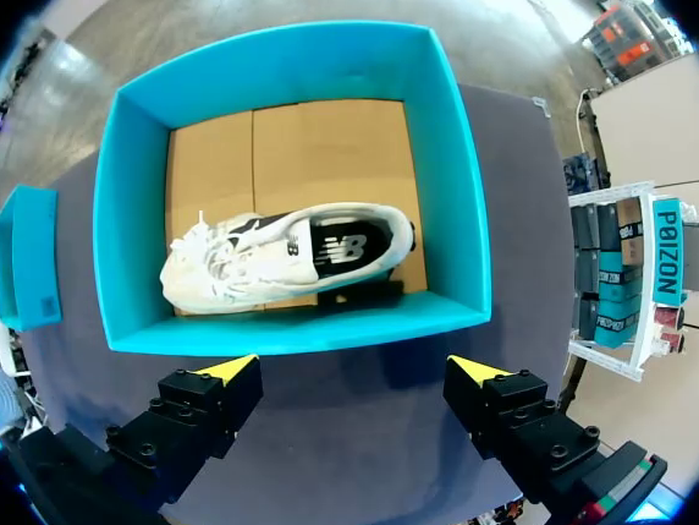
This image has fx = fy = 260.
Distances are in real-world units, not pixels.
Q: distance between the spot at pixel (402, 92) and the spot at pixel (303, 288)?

About 28.7 centimeters.

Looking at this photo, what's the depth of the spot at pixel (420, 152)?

About 28.5 centimeters.

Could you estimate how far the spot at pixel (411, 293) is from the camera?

About 32.1 centimeters.

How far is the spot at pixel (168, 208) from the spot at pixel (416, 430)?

About 50.1 centimeters.

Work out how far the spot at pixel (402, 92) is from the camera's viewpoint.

About 29.0 centimeters.

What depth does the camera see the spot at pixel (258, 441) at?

About 32.0 centimeters.

